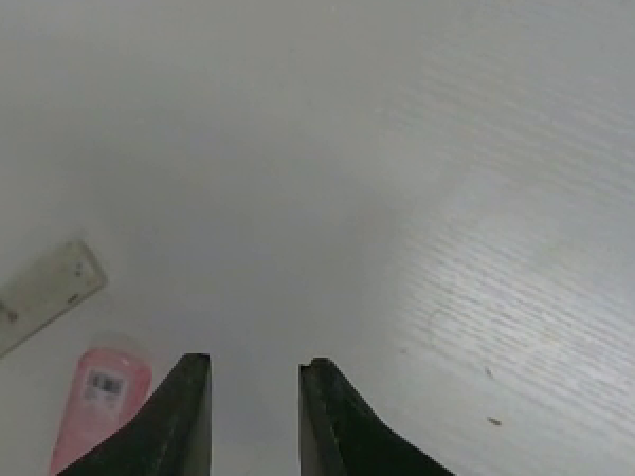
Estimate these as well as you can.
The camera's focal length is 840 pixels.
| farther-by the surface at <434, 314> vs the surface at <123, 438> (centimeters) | 20.2 |
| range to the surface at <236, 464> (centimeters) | 30.6 |
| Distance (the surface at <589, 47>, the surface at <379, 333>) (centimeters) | 12.7 |
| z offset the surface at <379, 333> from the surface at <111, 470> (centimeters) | 21.3 |
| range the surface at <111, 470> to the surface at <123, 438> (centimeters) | 1.0 |
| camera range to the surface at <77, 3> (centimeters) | 31.5 |
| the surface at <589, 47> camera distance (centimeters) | 30.3 |
